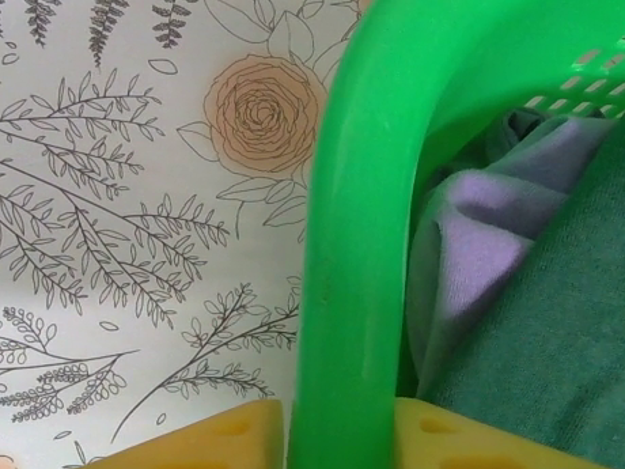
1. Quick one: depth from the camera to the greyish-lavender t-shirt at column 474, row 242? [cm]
approx. 10.9 cm
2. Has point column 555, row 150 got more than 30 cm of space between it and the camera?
no
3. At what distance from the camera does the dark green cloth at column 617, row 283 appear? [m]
approx. 0.115 m
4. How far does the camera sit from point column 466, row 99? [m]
approx. 0.129 m
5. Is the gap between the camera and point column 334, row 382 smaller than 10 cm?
yes
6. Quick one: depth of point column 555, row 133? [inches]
approx. 5.0 in
